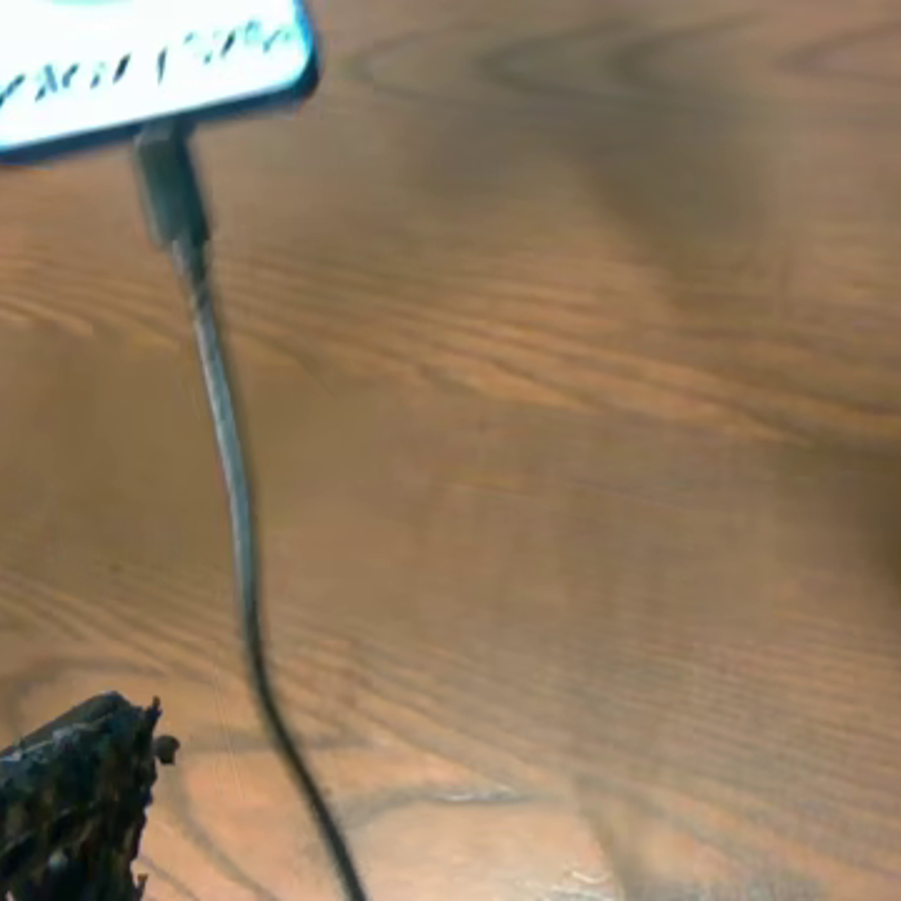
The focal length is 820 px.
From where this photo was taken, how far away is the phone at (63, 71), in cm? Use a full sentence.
Relative to the camera, the phone at (63, 71) sits at a depth of 16.4 cm.
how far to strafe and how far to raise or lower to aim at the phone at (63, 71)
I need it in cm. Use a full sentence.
For a straight-on approach to the phone at (63, 71), shift the end effector 9.5 cm left and 7.3 cm up.
